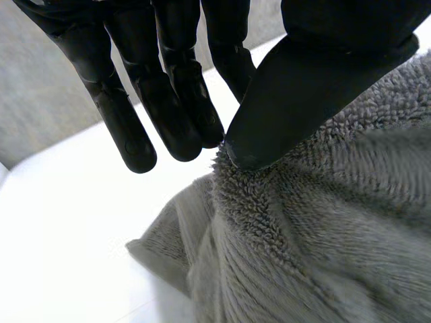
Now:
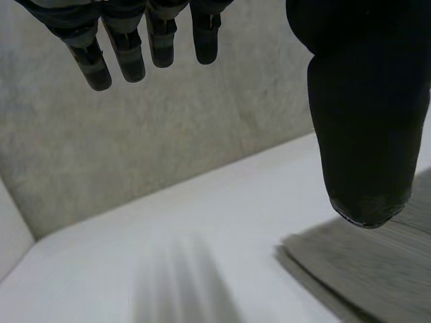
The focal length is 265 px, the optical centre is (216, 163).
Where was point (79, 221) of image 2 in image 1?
[48, 146]
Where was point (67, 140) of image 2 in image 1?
[11, 59]
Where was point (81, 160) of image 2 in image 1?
[35, 82]
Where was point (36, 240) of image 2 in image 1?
[8, 169]
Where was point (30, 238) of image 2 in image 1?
[1, 167]
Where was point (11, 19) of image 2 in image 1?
out of view
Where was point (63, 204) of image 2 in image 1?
[27, 131]
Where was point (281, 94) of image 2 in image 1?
out of view
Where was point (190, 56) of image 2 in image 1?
out of view
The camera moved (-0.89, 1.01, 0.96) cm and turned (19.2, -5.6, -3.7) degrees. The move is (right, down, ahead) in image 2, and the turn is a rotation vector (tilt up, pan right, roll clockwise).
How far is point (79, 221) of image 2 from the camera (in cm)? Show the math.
Same point in image 1: (48, 146)
Lens distortion: small
With the camera's turn undone = (48, 146) rotated by (-19.2, 5.6, 3.7) degrees = (77, 225)
Shift in y = 225 - 221 = 4 px, too small to triangulate
Depth by eye ≈ 64.5 cm
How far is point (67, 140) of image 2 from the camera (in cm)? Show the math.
Same point in image 1: (11, 59)
Lens distortion: small
With the camera's turn undone = (11, 59) rotated by (-19.2, 5.6, 3.7) degrees = (66, 146)
Shift in y = 146 - 140 = 6 px, too small to triangulate
Depth by eye ≈ 61.2 cm
